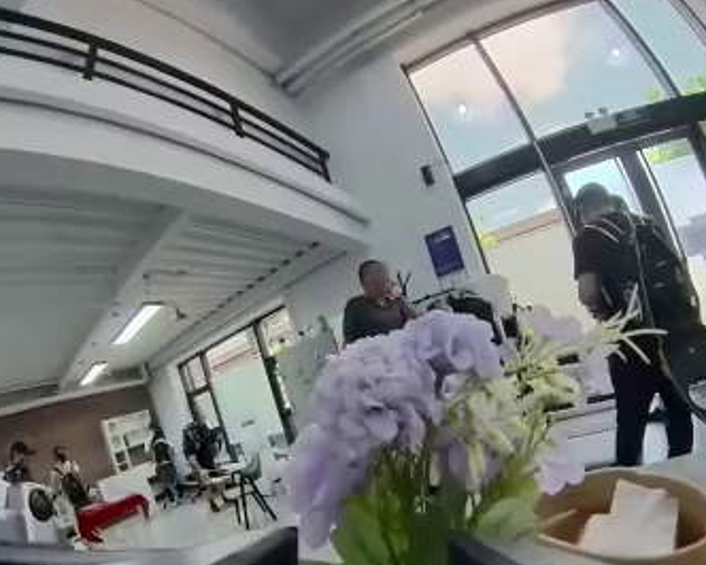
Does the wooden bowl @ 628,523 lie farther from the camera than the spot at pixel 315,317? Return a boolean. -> False
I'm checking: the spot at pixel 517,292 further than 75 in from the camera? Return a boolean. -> True
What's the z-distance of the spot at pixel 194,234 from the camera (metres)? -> 2.900 m.
